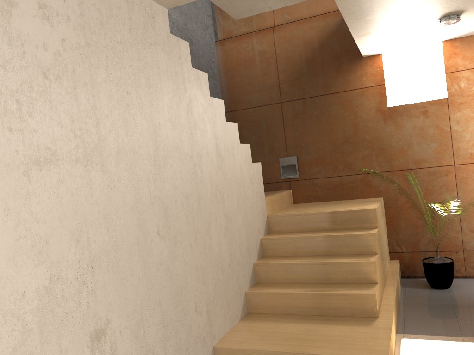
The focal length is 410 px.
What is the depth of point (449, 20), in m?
3.562
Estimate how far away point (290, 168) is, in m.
5.025
